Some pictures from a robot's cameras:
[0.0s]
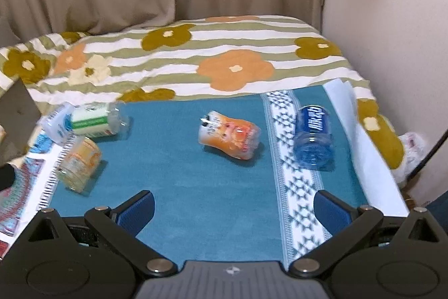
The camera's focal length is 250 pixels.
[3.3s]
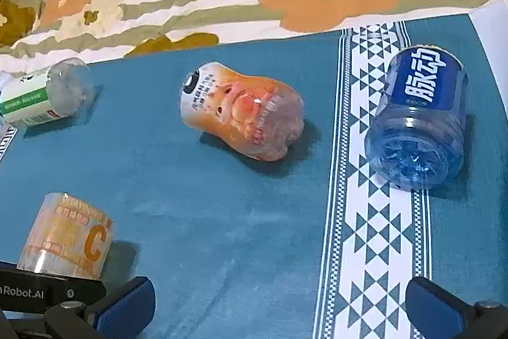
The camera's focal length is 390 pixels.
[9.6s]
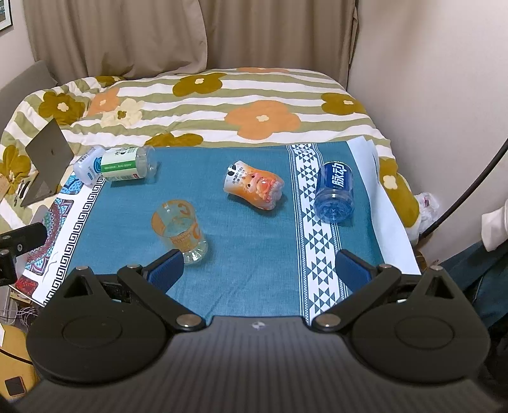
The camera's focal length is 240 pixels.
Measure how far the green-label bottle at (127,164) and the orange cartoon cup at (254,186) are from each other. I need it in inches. About 9.7 inches
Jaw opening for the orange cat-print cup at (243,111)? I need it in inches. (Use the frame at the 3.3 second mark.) About 2.1 inches
